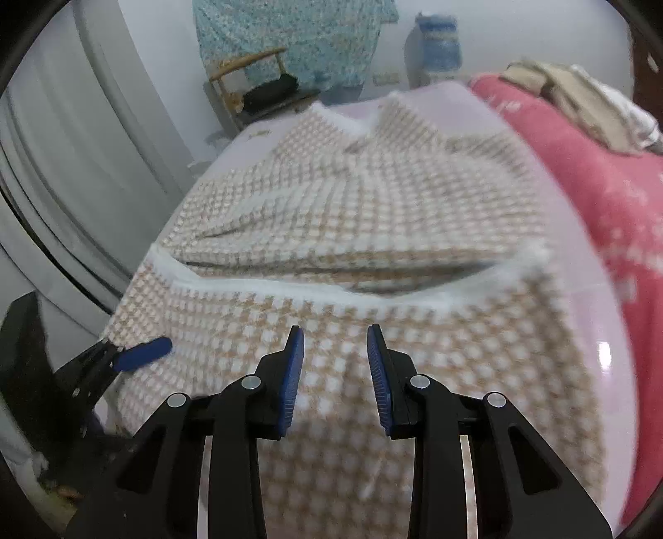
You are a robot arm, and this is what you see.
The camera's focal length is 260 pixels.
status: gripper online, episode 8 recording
Operator: Compute the norm of the vector from the point at (257,137) to the surface at (139,253). [centimeters]
Robot: A straight line from the point at (257,137) to the surface at (139,253) would be 106.1 centimeters long.
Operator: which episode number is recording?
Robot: Episode 8 is recording.
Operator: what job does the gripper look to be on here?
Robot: Handling or folding a garment
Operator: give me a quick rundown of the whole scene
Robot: A beige and white checked garment is spread out on a pale, glossy surface, with black gripper fingers with blue tips in front of it. To the right is red patterned fabric with some clothes piled on it. At the back there's a chair with something black on it, a blue water jug and a light blue patterned cloth.
Operator: Which one is deeper in the image, the surface at (315,334) or the surface at (368,124)?
Robot: Of the surface at (368,124) and the surface at (315,334), the camera is farther from the surface at (368,124).
Operator: The point at (257,137) — depth (centimeters)?
Robot: The distance from the camera to the point at (257,137) is 47.4 centimeters.
Operator: Depth estimate for the dark bag at (272,89), please. [centimeters]
Robot: Relative to the camera, the dark bag at (272,89) sits at a depth of 94.7 centimeters.
